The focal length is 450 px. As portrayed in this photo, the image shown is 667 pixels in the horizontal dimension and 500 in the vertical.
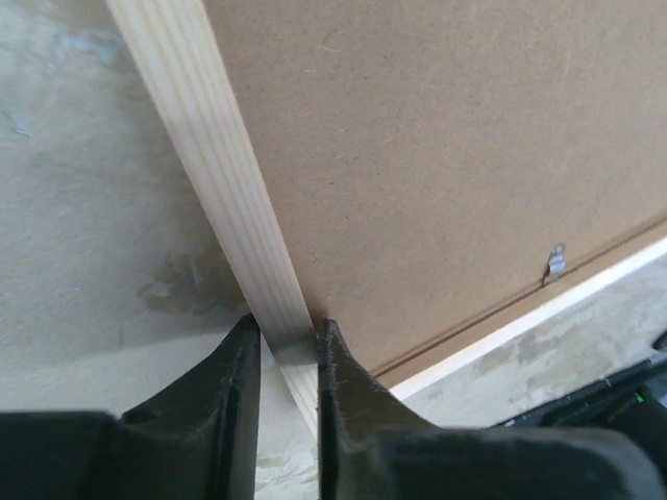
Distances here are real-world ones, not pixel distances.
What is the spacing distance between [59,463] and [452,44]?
0.393 ft

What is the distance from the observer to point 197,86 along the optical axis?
93mm

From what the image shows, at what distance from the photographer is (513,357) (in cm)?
26.6

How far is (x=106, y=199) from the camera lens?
105 mm

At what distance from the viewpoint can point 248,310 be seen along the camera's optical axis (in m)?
0.148

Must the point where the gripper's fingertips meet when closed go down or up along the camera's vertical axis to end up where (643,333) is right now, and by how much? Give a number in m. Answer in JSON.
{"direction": "down", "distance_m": 0.039}

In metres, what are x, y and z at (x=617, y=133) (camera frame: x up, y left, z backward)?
(0.043, -0.104, -0.167)

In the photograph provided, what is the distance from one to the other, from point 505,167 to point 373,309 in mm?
68

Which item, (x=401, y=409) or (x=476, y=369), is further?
(x=476, y=369)

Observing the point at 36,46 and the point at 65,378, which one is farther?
the point at 65,378

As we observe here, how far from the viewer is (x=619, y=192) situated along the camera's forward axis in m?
0.193

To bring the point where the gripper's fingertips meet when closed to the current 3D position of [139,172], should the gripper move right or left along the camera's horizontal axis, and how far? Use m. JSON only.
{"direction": "left", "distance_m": 0.032}

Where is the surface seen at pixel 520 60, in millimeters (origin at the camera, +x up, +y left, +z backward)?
(53, -53, -128)

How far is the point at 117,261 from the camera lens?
115 mm

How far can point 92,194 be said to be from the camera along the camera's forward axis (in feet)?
0.335

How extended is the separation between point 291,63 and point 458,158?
0.064 metres

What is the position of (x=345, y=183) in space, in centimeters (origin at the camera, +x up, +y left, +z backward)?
(1.9, -0.3, -12.8)

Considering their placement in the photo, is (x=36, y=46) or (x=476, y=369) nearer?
(x=36, y=46)

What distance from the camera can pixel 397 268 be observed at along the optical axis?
0.160m

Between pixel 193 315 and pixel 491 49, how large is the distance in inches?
4.51

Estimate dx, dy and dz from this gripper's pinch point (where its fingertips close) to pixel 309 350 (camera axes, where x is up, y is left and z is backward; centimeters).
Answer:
(-1.0, -0.5, -0.9)

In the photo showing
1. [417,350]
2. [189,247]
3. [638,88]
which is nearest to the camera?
[189,247]

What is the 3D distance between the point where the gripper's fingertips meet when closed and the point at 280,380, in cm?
4.1

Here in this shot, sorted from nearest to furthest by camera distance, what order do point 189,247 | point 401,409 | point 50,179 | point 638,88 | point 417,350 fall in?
1. point 401,409
2. point 50,179
3. point 189,247
4. point 638,88
5. point 417,350

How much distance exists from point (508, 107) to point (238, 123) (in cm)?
8.3

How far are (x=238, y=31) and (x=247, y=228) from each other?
0.157ft

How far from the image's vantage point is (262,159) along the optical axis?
0.112 meters
